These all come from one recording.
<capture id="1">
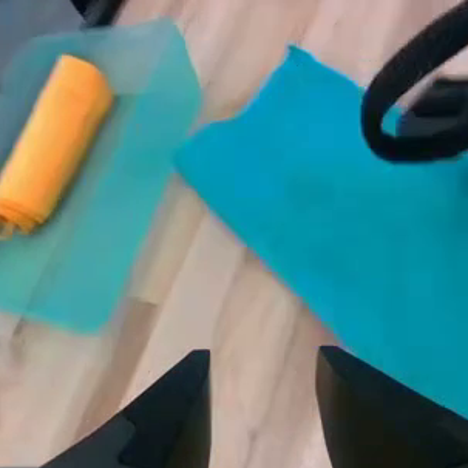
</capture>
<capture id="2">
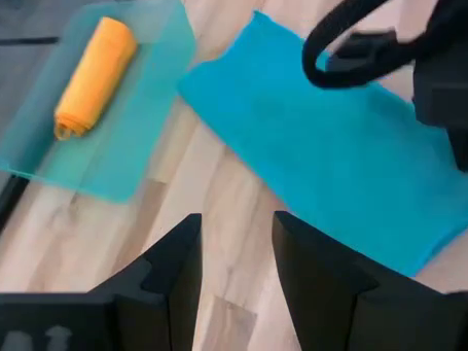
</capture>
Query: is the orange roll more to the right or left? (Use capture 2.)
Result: left
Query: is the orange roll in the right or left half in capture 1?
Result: left
